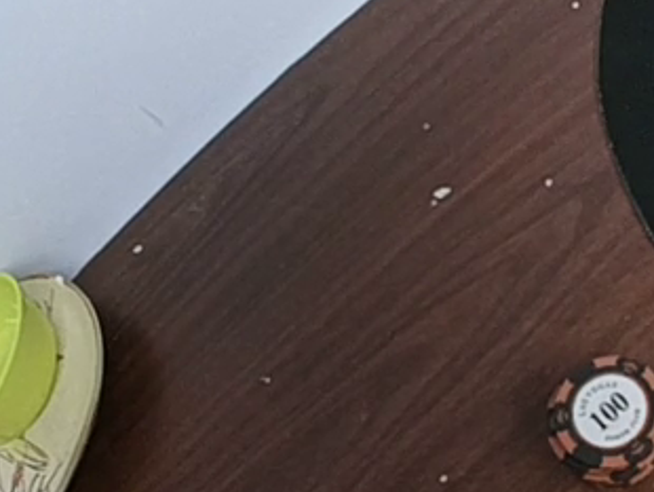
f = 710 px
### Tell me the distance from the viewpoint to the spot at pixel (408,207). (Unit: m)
About 0.358m.

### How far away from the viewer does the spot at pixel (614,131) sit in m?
About 0.313m.

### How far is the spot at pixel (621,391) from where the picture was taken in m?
About 0.223m.

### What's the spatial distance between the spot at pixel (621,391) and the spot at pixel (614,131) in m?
About 0.143m.

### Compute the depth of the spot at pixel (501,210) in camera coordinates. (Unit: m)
About 0.327m.

